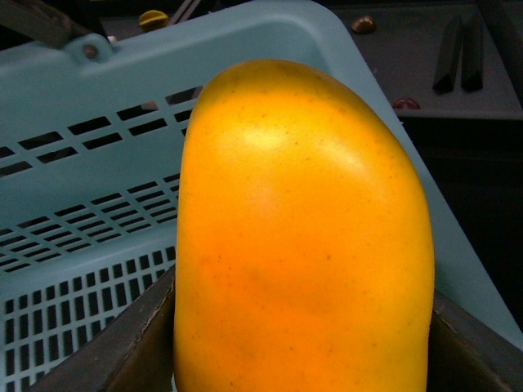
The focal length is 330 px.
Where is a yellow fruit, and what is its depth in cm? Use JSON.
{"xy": [306, 260], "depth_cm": 6.3}
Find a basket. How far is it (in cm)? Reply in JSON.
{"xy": [93, 126], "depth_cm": 20.0}
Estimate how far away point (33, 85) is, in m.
0.169
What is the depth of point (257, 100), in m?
0.068
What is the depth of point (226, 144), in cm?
6.6
